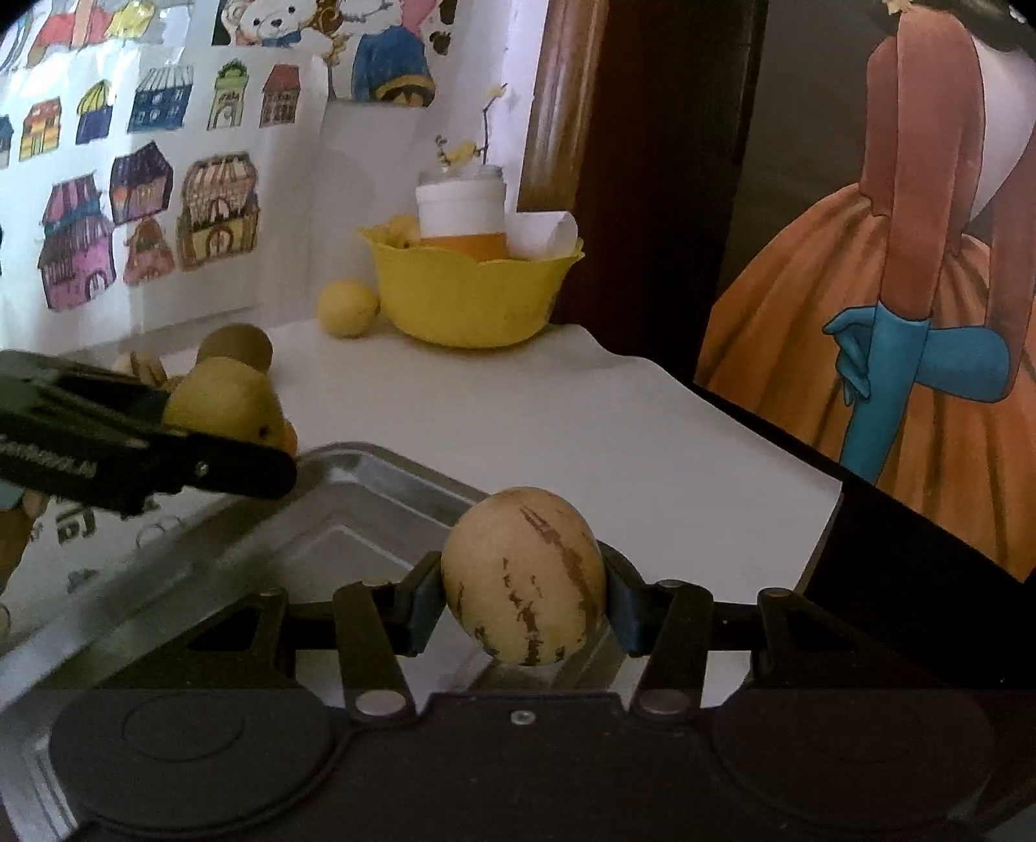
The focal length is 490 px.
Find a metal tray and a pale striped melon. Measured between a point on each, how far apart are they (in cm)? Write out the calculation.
Metal tray: at (363, 491), depth ≈ 26.2 cm
Pale striped melon: at (523, 572), depth ≈ 11.4 cm
Gap in the image plane ≈ 9.0 cm
Depth gap = 26.2 - 11.4 = 14.8 cm
Total distance = √(gap in the image plane² + depth gap²) = √(9.0² + 14.8²) = 17.3 cm
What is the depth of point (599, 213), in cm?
50.6
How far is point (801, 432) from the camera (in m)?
0.580
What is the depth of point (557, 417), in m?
0.361
